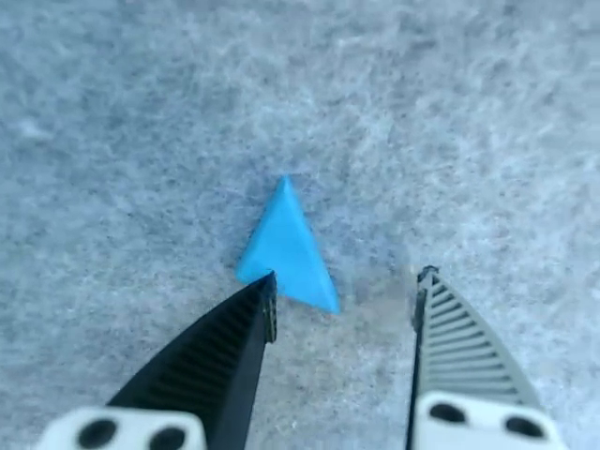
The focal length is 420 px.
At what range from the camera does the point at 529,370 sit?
0.523ft

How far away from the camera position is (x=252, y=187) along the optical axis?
0.114 metres

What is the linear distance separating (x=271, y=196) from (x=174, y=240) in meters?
0.031

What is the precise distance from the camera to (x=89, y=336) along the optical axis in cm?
13.9

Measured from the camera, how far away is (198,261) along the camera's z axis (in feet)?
0.412

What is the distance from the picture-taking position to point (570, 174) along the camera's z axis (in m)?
0.117

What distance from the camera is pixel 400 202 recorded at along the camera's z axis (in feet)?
0.391

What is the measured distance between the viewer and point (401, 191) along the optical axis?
117 mm

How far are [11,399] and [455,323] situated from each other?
0.156 m

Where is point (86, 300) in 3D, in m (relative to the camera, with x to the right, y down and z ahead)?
(-0.066, 0.023, 0.131)

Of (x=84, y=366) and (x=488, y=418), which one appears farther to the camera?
(x=84, y=366)

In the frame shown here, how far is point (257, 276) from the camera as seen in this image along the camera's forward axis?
12.5 cm

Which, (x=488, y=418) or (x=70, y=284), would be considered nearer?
(x=488, y=418)

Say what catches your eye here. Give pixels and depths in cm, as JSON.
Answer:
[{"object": "small blue triangle", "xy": [286, 247], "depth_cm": 12.0}]

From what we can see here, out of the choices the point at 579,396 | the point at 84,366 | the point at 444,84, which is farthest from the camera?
the point at 579,396

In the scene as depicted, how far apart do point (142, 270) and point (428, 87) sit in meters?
0.094

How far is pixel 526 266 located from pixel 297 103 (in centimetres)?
8.9

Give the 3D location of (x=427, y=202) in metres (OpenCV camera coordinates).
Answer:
(0.036, -0.006, 0.120)
